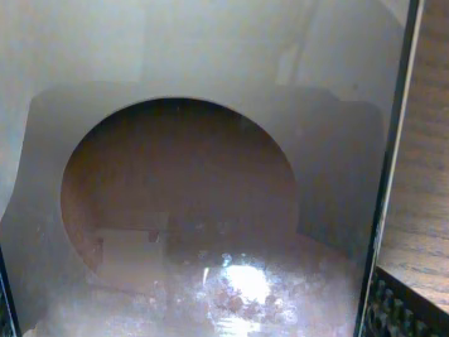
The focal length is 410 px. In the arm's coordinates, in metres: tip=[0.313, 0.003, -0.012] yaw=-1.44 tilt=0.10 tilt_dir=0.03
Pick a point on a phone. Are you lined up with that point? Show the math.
Phone: pixel (179, 52)
Going straight down, the gripper lands at: (183, 292)
Offset right in the picture ≈ -0.002 m
Offset up in the picture ≈ 0.055 m
Picture right, in the arm's axes = (cos(yaw), sin(yaw)) = (cos(-1.44), sin(-1.44)) = (0.130, -0.991)
Picture up, in the arm's axes = (-sin(yaw), cos(yaw)) = (0.991, 0.130)
Move = offset right · picture right + offset up · picture up = -0.002 · (0.130, -0.991) + 0.055 · (0.991, 0.130) = (0.054, 0.009) m
Goal = tip + move = (0.313, 0.003) + (0.054, 0.009) = (0.367, 0.012) m
Distance to move = √(0.054² + 0.009²) = 0.055 m
Lined up (within 0.02 m)? 0.055 ≥ 0.02, so no
